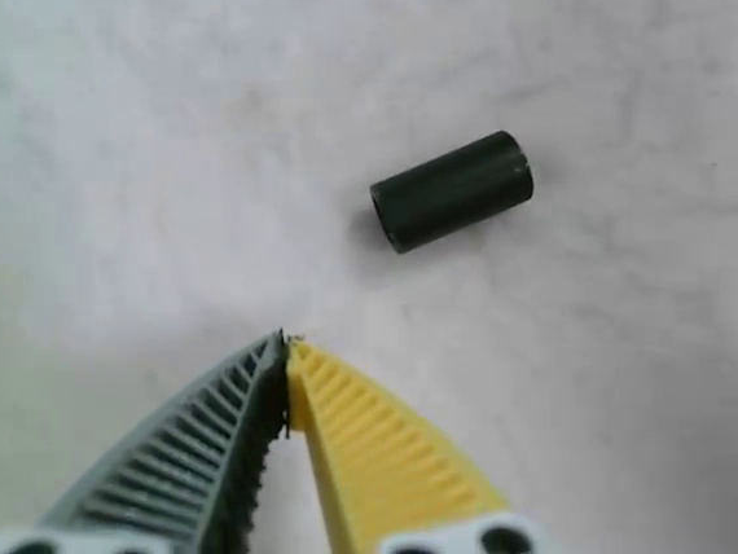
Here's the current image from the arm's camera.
The breadth of the black sleeve is about 0.017 m.
The estimated depth of the black sleeve from the camera is 0.133 m.
From one end to the other, the black sleeve is roughly 0.036 m.
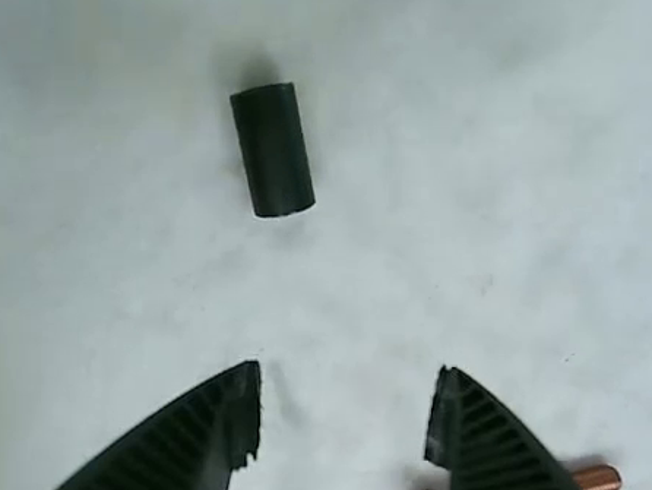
The breadth of the sleeve is about 0.016 m.
The estimated depth of the sleeve from the camera is 0.174 m.
From one end to the other, the sleeve is roughly 0.033 m.
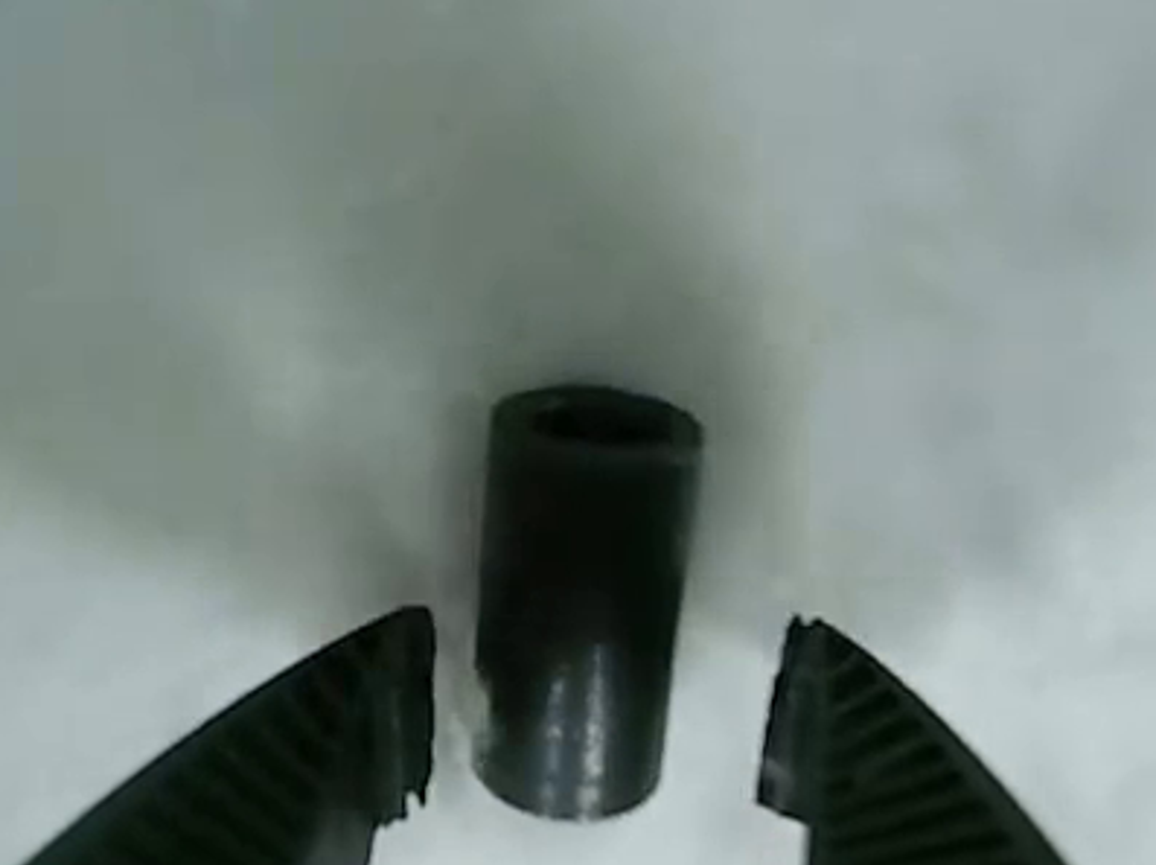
The breadth of the short black sleeve is about 0.017 m.
The estimated depth of the short black sleeve from the camera is 0.108 m.
From one end to the other, the short black sleeve is roughly 0.038 m.
